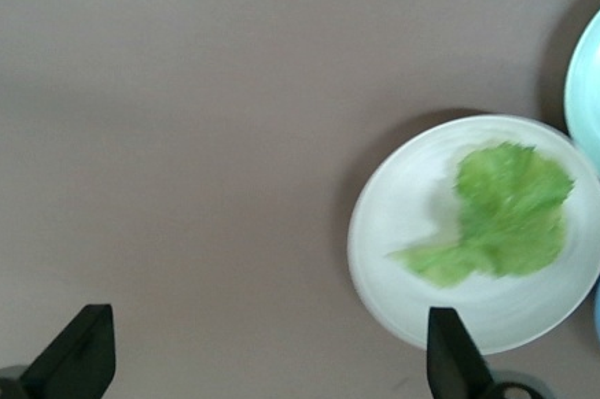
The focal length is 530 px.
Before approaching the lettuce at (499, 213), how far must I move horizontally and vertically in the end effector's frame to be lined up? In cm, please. 18.1 cm to the right, then 3.2 cm down.
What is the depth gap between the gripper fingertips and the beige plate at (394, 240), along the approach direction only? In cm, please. 31.5 cm.
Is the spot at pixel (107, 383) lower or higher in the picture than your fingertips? Lower.
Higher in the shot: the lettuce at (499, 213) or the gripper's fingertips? The lettuce at (499, 213).
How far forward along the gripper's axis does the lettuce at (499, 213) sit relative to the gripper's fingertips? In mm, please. 301 mm.
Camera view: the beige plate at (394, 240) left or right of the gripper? Right.
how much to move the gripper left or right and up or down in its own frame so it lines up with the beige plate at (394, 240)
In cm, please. 9.2 cm to the right, then 6.0 cm down.
